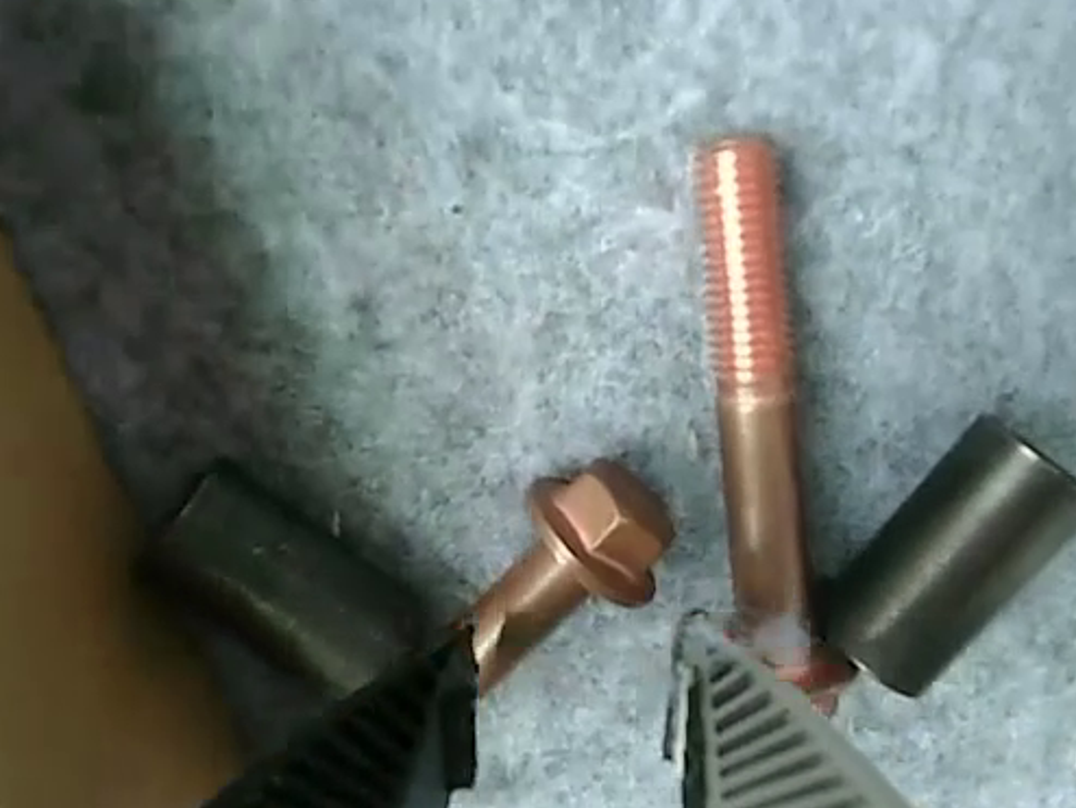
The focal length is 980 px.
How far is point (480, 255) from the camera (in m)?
0.117
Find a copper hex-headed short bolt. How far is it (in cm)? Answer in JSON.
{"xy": [587, 541], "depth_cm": 11.7}
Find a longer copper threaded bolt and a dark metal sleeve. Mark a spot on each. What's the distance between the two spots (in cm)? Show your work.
Longer copper threaded bolt: pixel (748, 377), depth ≈ 11.5 cm
Dark metal sleeve: pixel (271, 584), depth ≈ 11.9 cm
Difference in the image plane ≈ 6.2 cm
Depth difference = 11.9 − 11.5 = 0.4 cm
Straight-line distance = √(difference in the image plane² + depth difference²) = √(6.2² + 0.4²) = 6.2 cm
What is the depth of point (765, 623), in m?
0.128
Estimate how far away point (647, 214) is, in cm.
11.5
